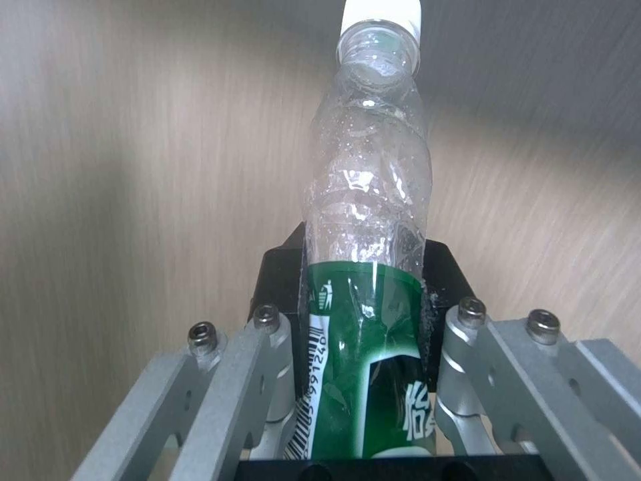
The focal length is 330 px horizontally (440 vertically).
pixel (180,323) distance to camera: 24 centimetres
